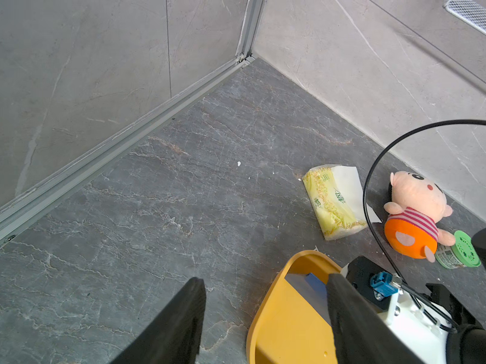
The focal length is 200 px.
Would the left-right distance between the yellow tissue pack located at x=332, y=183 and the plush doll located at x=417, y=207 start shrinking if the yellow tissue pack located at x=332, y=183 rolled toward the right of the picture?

yes

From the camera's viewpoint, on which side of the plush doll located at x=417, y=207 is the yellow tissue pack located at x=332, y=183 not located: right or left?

right

